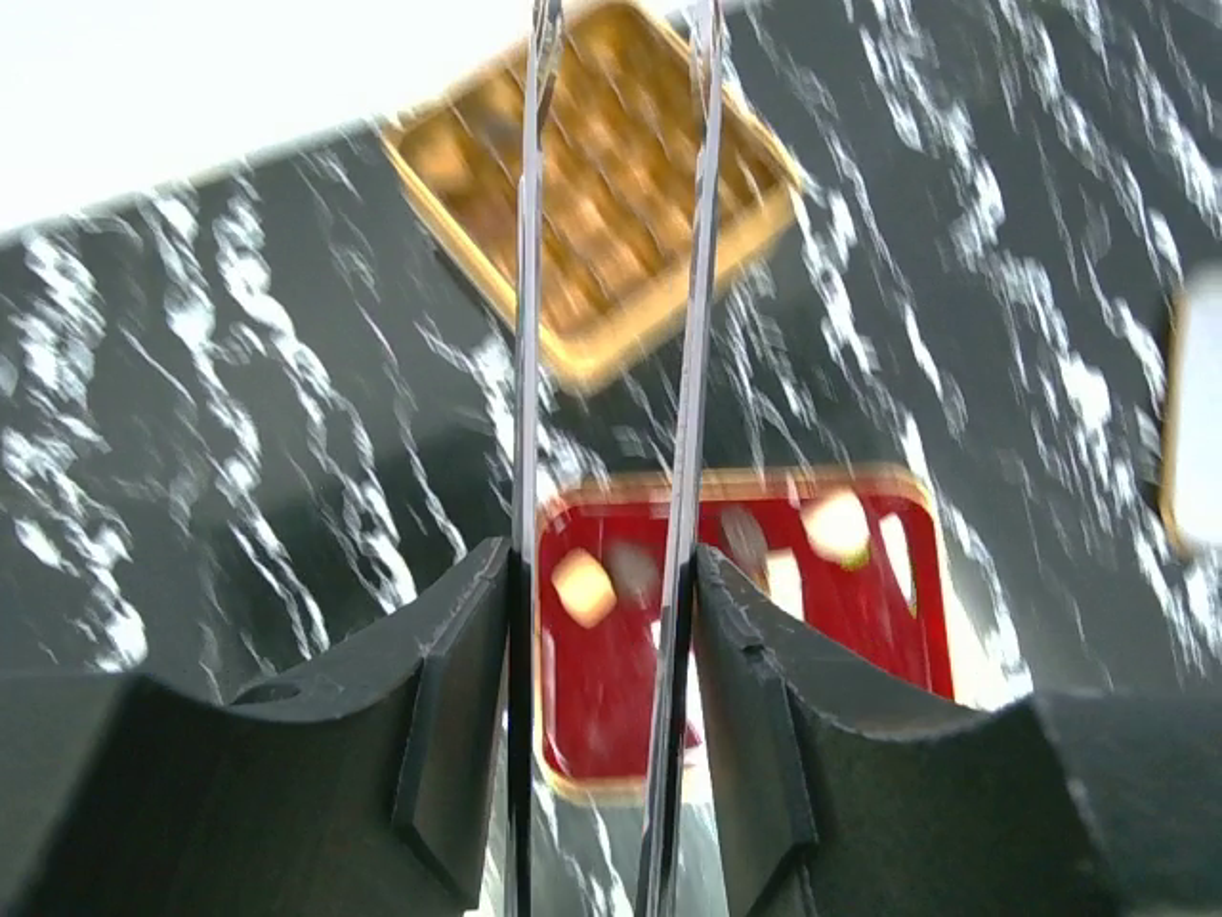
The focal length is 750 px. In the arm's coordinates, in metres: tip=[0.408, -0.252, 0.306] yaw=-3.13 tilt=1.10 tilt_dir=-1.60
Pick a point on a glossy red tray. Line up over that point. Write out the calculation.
Glossy red tray: pixel (596, 669)
Going straight down, the gripper lands at: (573, 612)
Gap right in the image ≈ 0.014 m
Gap up in the image ≈ -0.032 m
Image right, in the arm's axes = (cos(yaw), sin(yaw)) = (cos(-3.13), sin(-3.13)) = (-1.000, -0.012)
Image up, in the arm's axes = (-sin(yaw), cos(yaw)) = (0.012, -1.000)
Move = gap right * image right + gap up * image up = 0.014 * (-1.000, -0.012) + (-0.032) * (0.012, -1.000) = (-0.014, 0.032) m
New position = tip + move = (0.408, -0.252) + (-0.014, 0.032) = (0.394, -0.220) m
Distance to move = sqrt((-0.014)^2 + 0.032^2) = 0.035 m
Lined up before the move (within 0.02 m)? 0.035 >= 0.02, so no
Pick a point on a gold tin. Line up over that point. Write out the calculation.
Gold tin: pixel (621, 138)
Going straight down, the gripper lands at: (573, 612)
Gap right in the image ≈ 0.023 m
Gap up in the image ≈ 0.291 m
Image right, in the arm's axes = (cos(yaw), sin(yaw)) = (cos(-3.13), sin(-3.13)) = (-1.000, -0.012)
Image up, in the arm's axes = (-sin(yaw), cos(yaw)) = (0.012, -1.000)
Move = gap right * image right + gap up * image up = 0.023 * (-1.000, -0.012) + 0.291 * (0.012, -1.000) = (-0.020, -0.291) m
New position = tip + move = (0.408, -0.252) + (-0.020, -0.291) = (0.388, -0.543) m
Distance to move = sqrt((-0.020)^2 + (-0.291)^2) = 0.292 m
Lined up before the move (within 0.02 m)? 0.292 >= 0.02, so no
